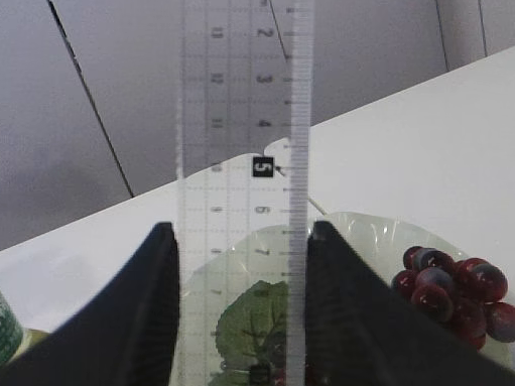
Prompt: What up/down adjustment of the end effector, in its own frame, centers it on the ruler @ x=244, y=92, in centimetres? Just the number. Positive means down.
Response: -3.3

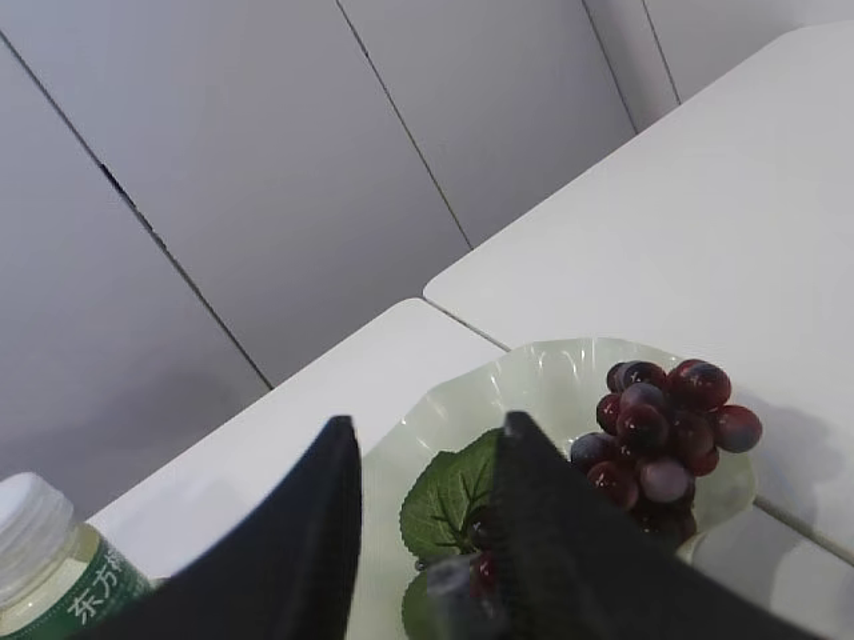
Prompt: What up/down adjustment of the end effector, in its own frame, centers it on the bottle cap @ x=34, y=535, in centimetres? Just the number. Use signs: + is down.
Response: +7.6

